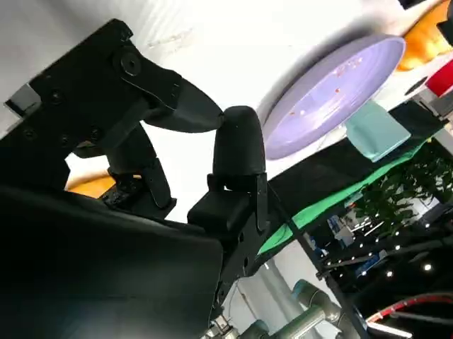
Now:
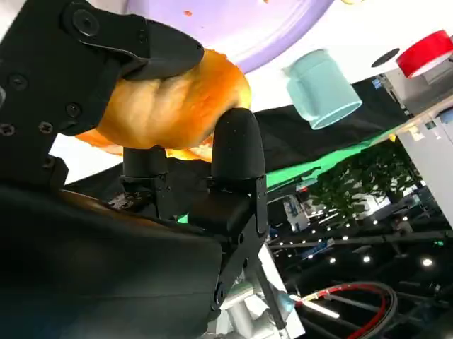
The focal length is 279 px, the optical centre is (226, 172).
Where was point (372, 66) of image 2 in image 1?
[405, 94]
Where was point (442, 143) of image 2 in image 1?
out of view
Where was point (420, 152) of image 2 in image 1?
out of view
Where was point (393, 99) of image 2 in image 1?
[424, 108]
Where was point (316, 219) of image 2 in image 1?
[361, 232]
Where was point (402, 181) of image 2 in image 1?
[448, 178]
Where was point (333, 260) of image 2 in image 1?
[390, 273]
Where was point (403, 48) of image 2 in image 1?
[431, 74]
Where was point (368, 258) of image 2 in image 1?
[429, 266]
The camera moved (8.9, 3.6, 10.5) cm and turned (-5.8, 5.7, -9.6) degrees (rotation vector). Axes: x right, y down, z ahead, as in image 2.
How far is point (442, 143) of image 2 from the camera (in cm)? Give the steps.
Match in image 1: out of view, so can't triangulate
Estimated depth ≈ 228.6 cm
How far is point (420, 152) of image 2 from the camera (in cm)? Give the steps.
Match in image 1: out of view, so can't triangulate
Estimated depth ≈ 253.7 cm
